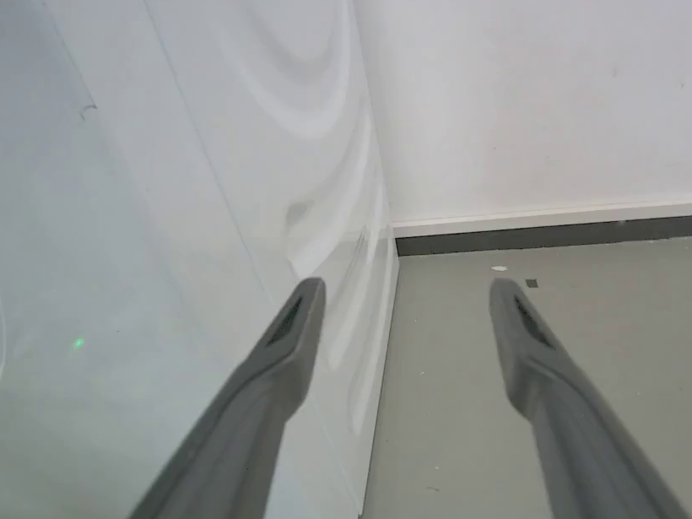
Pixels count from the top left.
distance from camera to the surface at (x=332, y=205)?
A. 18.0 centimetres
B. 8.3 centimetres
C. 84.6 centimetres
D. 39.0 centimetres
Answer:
D. 39.0 centimetres
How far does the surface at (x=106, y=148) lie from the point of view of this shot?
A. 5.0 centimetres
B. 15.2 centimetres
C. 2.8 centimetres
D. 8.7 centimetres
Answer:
B. 15.2 centimetres
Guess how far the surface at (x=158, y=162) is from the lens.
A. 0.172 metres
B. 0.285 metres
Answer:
A. 0.172 metres
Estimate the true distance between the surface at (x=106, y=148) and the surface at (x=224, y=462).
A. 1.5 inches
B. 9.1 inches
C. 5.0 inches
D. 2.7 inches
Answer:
C. 5.0 inches
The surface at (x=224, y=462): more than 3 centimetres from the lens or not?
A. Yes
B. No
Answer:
A. Yes
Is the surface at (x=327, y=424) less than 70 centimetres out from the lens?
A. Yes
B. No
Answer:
A. Yes
